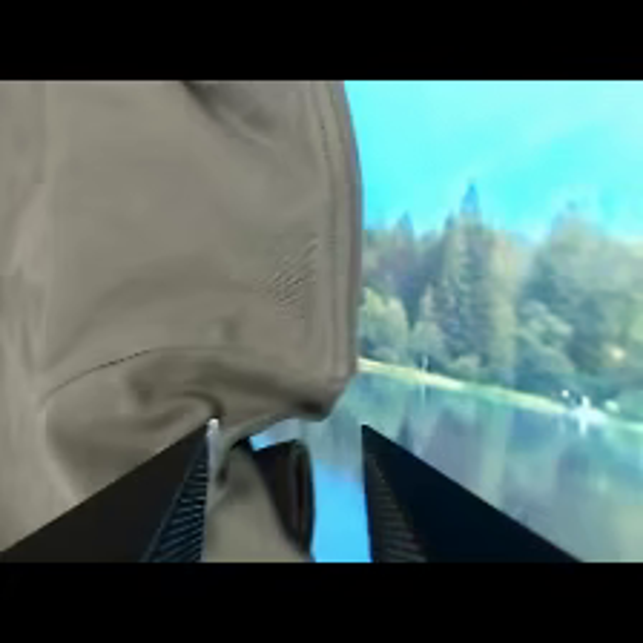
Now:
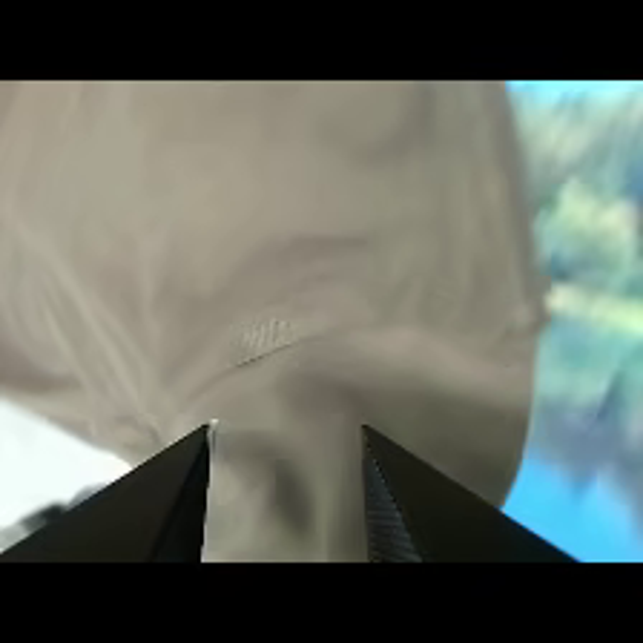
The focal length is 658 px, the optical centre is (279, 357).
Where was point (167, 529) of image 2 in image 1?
on the gripper
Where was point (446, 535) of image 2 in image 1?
on the gripper
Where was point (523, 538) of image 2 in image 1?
on the gripper
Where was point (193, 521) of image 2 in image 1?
on the gripper
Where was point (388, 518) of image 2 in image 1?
on the gripper
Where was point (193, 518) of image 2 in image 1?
on the gripper
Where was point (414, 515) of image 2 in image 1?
on the gripper
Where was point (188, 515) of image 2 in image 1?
on the gripper
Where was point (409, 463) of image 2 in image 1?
on the gripper
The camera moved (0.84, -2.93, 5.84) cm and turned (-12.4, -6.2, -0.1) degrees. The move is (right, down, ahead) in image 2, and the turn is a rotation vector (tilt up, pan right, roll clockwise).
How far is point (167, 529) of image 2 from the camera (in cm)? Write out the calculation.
Same point in image 1: it moves with the camera, so can't triangulate
Depth by eye ≈ 14.9 cm
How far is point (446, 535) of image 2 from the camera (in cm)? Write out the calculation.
Same point in image 1: it moves with the camera, so can't triangulate
Depth by eye ≈ 13.0 cm
